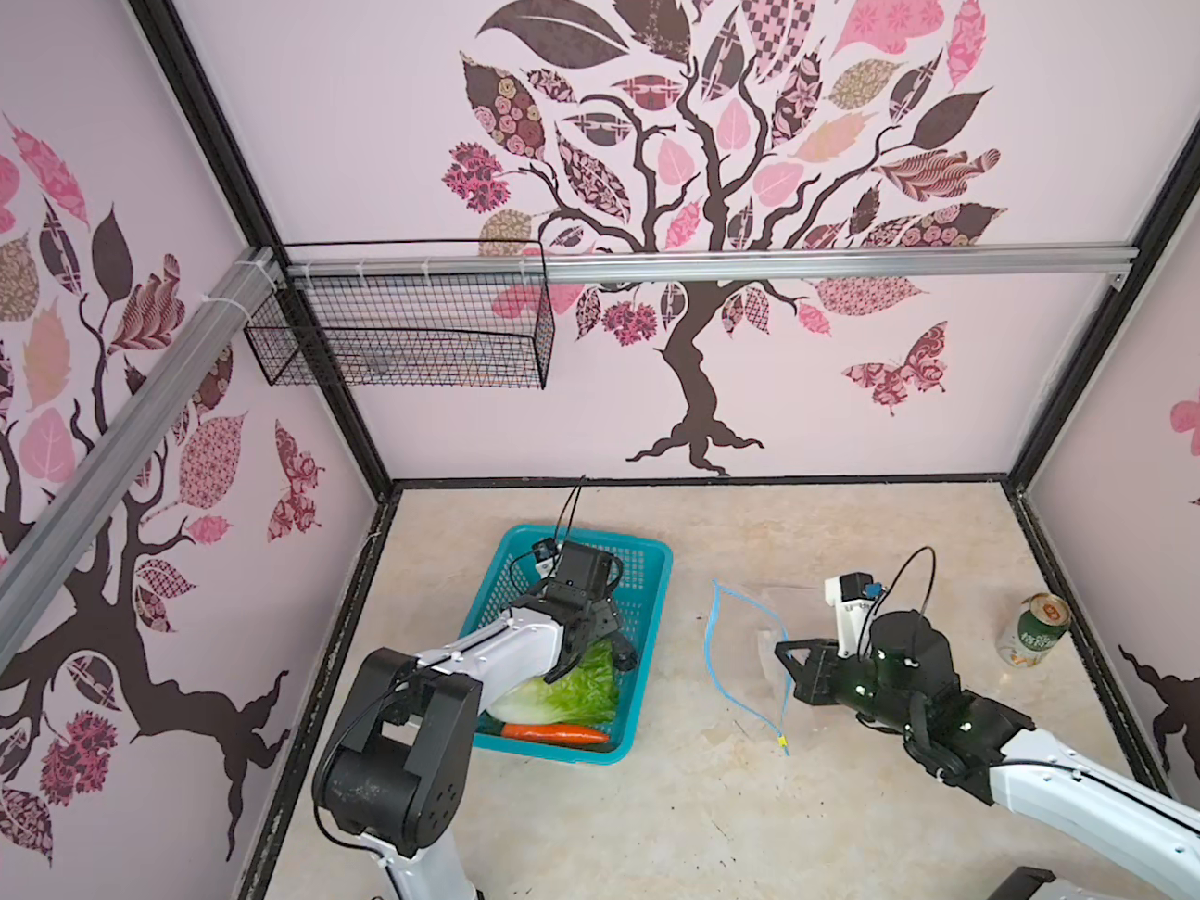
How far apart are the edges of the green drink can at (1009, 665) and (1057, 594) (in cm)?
12.3
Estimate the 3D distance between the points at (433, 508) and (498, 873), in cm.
65.5
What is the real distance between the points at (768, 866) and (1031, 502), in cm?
84.7
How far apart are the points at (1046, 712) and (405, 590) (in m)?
0.993
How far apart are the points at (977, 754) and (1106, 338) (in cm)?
77.0
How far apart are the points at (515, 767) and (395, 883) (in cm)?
34.0
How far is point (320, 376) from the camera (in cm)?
104.7
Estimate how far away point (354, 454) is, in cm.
118.0
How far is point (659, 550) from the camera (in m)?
1.012
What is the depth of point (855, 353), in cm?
108.8
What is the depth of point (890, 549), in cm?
114.5
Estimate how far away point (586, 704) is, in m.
0.878
